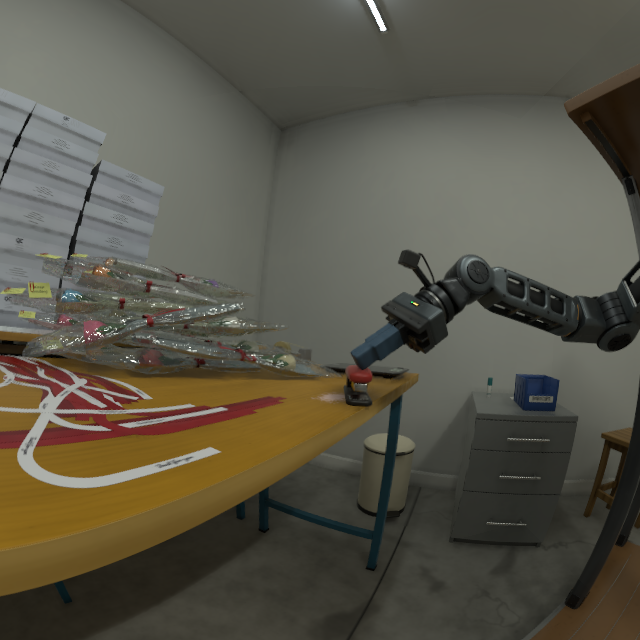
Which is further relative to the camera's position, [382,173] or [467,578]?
[382,173]

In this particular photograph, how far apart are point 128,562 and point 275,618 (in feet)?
1.77

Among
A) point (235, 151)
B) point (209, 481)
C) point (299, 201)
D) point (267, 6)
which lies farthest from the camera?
point (299, 201)

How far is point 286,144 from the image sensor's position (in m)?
2.17

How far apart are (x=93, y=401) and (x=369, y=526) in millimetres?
1285

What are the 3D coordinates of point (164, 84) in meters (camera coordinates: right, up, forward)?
(-0.890, 1.348, 1.161)

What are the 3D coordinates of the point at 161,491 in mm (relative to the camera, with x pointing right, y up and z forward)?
(-85, -92, 126)

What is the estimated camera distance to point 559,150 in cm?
122.9

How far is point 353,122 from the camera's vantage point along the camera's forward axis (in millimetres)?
1906

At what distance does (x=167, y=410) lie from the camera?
28.1 centimetres

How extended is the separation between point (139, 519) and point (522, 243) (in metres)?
1.83

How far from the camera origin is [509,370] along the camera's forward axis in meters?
1.35

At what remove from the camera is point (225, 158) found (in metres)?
1.70

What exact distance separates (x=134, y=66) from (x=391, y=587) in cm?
259.0

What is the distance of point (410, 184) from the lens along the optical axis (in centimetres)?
168.4

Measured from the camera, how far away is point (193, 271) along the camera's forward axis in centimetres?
157.1

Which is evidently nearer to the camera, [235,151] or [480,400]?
[480,400]

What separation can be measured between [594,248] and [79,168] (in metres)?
2.33

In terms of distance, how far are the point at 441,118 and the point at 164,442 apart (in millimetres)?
2254

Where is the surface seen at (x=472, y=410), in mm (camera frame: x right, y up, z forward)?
(691, -410, 1187)

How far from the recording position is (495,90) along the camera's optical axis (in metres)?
1.38

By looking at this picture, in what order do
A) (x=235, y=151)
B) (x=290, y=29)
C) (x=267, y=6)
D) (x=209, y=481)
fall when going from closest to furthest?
(x=209, y=481), (x=267, y=6), (x=290, y=29), (x=235, y=151)

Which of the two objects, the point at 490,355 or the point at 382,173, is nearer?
the point at 490,355
